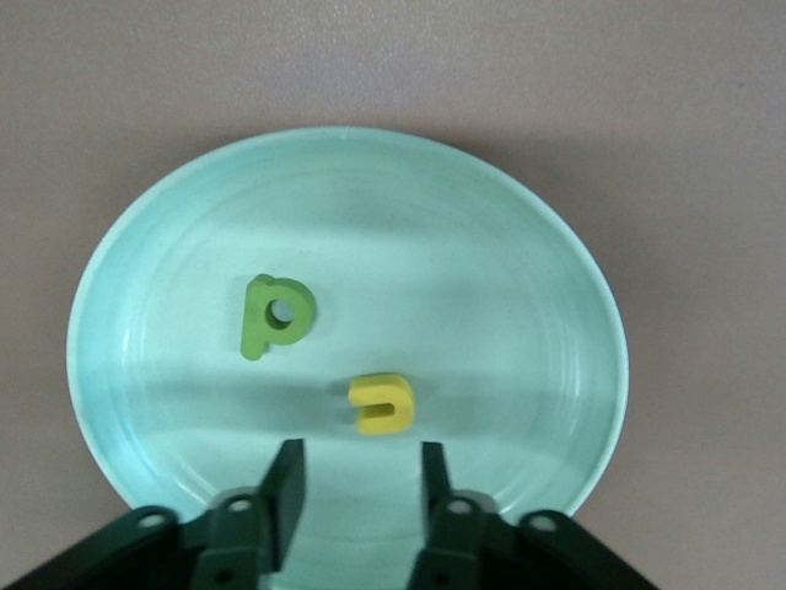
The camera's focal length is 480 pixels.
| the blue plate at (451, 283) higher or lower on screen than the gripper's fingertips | higher |
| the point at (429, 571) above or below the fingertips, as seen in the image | below |
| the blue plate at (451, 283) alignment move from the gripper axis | 1.2 in to the right, then 2.5 in up |
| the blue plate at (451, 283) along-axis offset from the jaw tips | 0.6 in |
